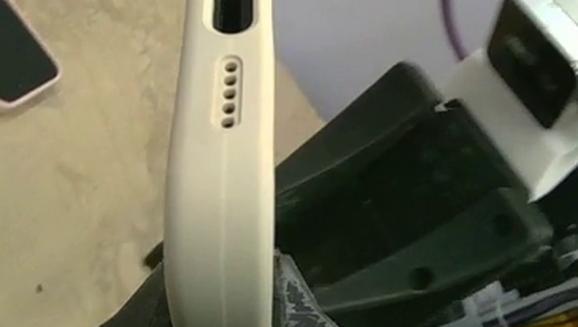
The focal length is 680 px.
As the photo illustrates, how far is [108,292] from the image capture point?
1.439 ft

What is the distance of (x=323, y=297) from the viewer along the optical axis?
0.227 meters

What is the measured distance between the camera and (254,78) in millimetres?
87

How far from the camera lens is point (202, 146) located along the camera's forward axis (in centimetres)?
8.2

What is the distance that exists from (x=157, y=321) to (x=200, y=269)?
25mm

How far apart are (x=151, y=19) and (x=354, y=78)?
0.939 ft

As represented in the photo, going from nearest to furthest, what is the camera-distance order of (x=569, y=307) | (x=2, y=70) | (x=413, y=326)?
(x=413, y=326) < (x=2, y=70) < (x=569, y=307)

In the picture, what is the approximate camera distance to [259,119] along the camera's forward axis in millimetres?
84

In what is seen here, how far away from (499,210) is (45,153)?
318 mm

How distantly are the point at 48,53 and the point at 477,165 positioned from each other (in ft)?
1.112

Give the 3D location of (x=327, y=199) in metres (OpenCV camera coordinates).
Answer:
(0.015, 0.014, 0.266)

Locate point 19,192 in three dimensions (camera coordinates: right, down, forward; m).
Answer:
(-0.168, 0.018, 0.419)

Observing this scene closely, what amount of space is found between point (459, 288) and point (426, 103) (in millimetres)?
67

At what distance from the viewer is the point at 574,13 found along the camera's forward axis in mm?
232

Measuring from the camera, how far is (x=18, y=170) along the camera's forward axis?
0.425 metres

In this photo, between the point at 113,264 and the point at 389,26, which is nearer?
the point at 113,264

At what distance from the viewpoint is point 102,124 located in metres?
0.509

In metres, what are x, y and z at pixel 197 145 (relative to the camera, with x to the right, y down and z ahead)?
(-0.011, -0.002, 0.082)

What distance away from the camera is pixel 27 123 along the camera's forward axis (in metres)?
0.449

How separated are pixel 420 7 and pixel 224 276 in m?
0.723

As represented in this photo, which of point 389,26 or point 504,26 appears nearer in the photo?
point 504,26

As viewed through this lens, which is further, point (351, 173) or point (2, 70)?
point (2, 70)

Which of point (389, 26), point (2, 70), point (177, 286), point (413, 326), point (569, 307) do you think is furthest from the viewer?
point (569, 307)
